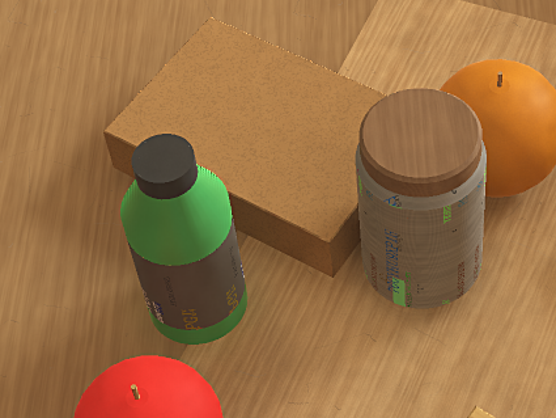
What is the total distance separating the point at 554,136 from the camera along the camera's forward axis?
0.754 m

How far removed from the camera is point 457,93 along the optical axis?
0.759 metres

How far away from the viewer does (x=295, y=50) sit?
0.881 metres

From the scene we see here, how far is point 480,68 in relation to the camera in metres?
0.765

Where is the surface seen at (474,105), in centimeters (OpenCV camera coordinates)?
(10.6, -5.6, 75.0)

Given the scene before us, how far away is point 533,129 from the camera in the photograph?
2.446ft

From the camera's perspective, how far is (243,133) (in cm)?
79.7

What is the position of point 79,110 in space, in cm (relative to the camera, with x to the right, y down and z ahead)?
(-12.1, -6.0, 86.6)

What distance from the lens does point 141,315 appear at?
2.537 feet

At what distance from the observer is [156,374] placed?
26.50 inches

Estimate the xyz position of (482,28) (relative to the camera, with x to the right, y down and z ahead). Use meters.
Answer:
(0.129, -0.114, 0.877)

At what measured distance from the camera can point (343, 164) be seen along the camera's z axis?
0.777m
